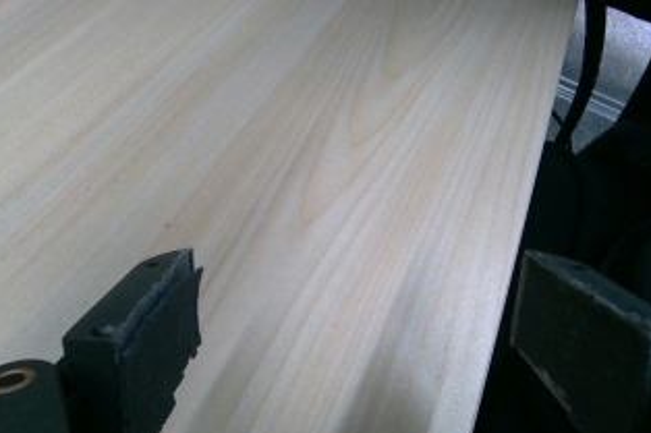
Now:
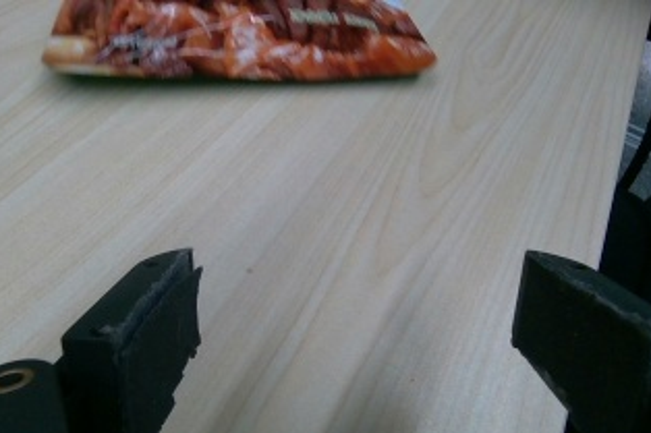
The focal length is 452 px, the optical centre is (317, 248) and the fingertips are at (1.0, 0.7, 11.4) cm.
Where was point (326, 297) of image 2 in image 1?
[248, 249]
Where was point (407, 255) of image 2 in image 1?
[333, 205]
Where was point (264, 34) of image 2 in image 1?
out of view
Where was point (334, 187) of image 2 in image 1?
[259, 139]
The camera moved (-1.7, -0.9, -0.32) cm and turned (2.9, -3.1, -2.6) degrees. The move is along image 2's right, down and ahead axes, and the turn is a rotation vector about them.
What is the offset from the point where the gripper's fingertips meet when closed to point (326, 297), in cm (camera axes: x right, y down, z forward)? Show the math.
Same point in image 1: (248, 249)
Lens distortion: small
Corrected for the turn = (248, 249) rotated by (-2.9, 3.1, 2.6) degrees = (272, 269)
Parallax in x = 272 - 326 = -54 px
Pixels from centre = 272 - 317 = -45 px
Depth = (focal length * move right - pixels from centre * move ahead) / parallax = (452 * (-1.7) - (-45) * (-0.32)) / (-54) = (-768.4 - 14.4) / (-54) = -782.8 / (-54) = 14.5 cm
Right of the camera = (x - centre x) * depth / focal length = (326 - 317) * 14.5 / 452 = 0.3 cm
Down from the camera = (y - centre y) * depth / focal length = (297 - 248) * 14.5 / 452 = 1.6 cm
Offset = (right, down, depth) - fingertips = (0.3, 1.6, 14.5) - (1.0, 0.7, 11.4) = (-0.7, 0.9, 3.1) cm
Would closing now pinch that exact spot? no
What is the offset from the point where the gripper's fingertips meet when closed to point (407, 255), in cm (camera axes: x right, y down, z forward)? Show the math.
Same point in image 1: (333, 205)
Lens distortion: small
Corrected for the turn = (333, 205) rotated by (-2.9, 3.1, 2.6) degrees = (359, 229)
Parallax in x = 359 - 407 = -48 px
Pixels from centre = 359 - 317 = 42 px
Depth = (focal length * move right - pixels from centre * move ahead) / parallax = (452 * (-1.7) - 42 * (-0.32)) / (-48) = (-768.4 - (-13.44)) / (-48) = -754.96 / (-48) = 15.7 cm
Right of the camera = (x - centre x) * depth / focal length = (407 - 317) * 15.7 / 452 = 3.1 cm
Down from the camera = (y - centre y) * depth / focal length = (255 - 248) * 15.7 / 452 = 0.2 cm
Offset = (right, down, depth) - fingertips = (3.1, 0.2, 15.7) - (1.0, 0.7, 11.4) = (2.1, -0.5, 4.3) cm
Would closing now pinch that exact spot? no
